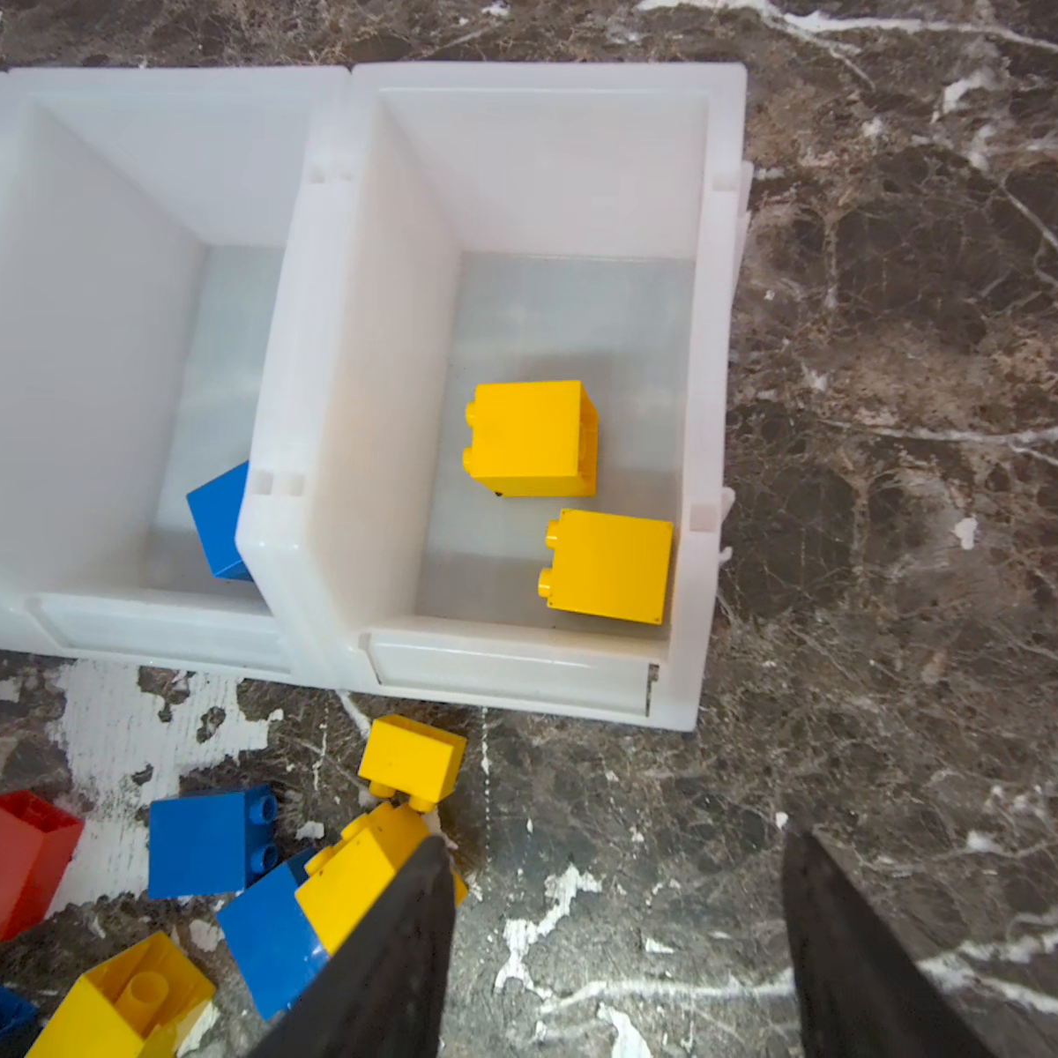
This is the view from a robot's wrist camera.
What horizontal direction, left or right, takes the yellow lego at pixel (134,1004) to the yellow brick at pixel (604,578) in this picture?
Right

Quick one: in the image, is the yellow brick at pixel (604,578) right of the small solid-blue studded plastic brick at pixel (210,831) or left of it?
Right

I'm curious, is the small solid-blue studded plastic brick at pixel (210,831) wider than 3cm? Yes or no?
Yes

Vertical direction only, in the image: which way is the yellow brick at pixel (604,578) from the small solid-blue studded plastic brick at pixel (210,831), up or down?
Up

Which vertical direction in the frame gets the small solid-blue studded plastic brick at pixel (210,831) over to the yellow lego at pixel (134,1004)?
Down

